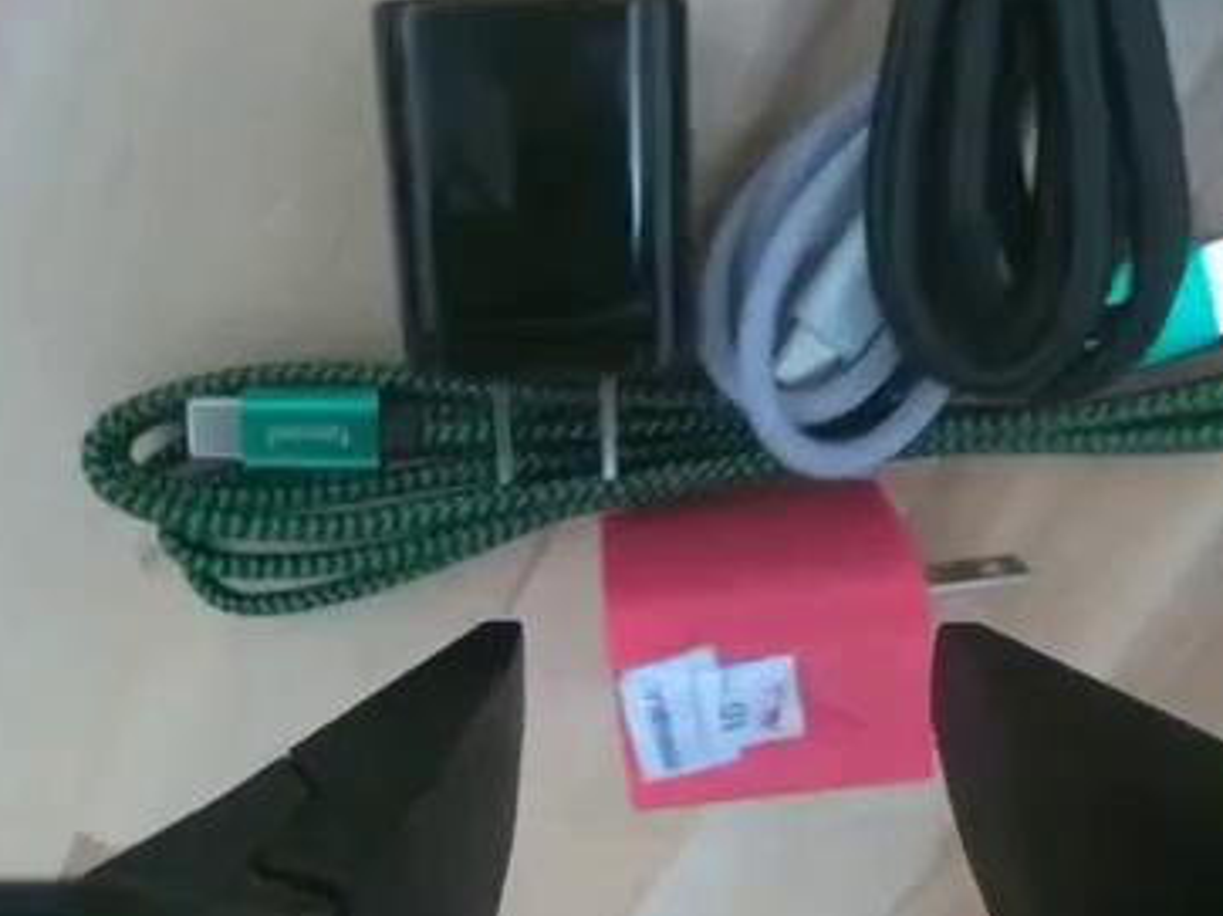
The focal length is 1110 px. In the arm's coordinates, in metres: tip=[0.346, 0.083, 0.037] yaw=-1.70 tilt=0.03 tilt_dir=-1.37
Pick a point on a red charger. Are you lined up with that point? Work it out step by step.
Red charger: pixel (768, 664)
Going straight down, the gripper lands at: (709, 549)
Gap right in the image ≈ 0.007 m
Gap up in the image ≈ -0.012 m
Image right, in the arm's axes = (cos(yaw), sin(yaw)) = (cos(-1.70), sin(-1.70)) = (-0.129, -0.992)
Image up, in the arm's axes = (-sin(yaw), cos(yaw)) = (0.992, -0.129)
Move = gap right · image right + gap up · image up = 0.007 · (-0.129, -0.992) + (-0.012) · (0.992, -0.129) = (-0.013, -0.005) m
New position = tip + move = (0.346, 0.083) + (-0.013, -0.005) = (0.333, 0.078) m
Length of the move = √((-0.013)² + (-0.005)²) = 0.014 m
Lined up (within 0.02 m)? 0.014 < 0.02, so yes
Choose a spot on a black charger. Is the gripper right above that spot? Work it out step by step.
Black charger: pixel (532, 170)
Going straight down, the gripper lands at: (709, 549)
Gap right in the image ≈ -0.020 m
Gap up in the image ≈ 0.046 m
Image right, in the arm's axes = (cos(yaw), sin(yaw)) = (cos(-1.70), sin(-1.70)) = (-0.129, -0.992)
Image up, in the arm's axes = (-sin(yaw), cos(yaw)) = (0.992, -0.129)
Move = gap right · image right + gap up · image up = -0.020 · (-0.129, -0.992) + 0.046 · (0.992, -0.129) = (0.048, 0.014) m
New position = tip + move = (0.346, 0.083) + (0.048, 0.014) = (0.394, 0.097) m
Length of the move = √(0.048² + 0.014²) = 0.050 m
Lined up (within 0.02 m)? 0.050 ≥ 0.02, so no
